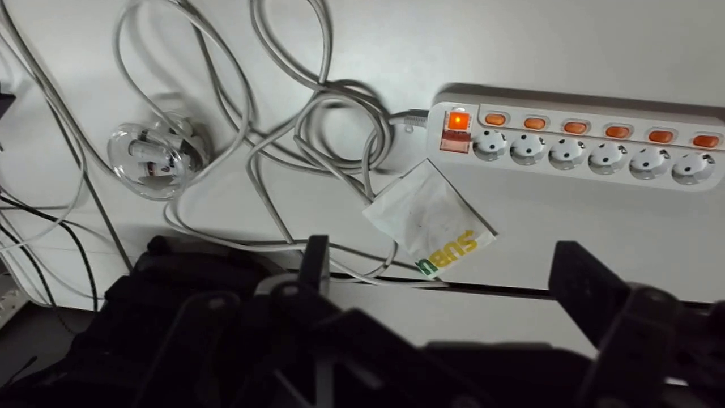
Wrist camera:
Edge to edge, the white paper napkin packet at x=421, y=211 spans 14.8 cm.
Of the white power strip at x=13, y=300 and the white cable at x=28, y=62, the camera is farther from the white power strip.
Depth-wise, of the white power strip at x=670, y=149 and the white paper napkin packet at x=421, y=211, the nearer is the white power strip.
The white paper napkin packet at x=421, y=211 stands 2.1 cm high.
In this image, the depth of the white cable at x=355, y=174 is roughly 59.0 cm.
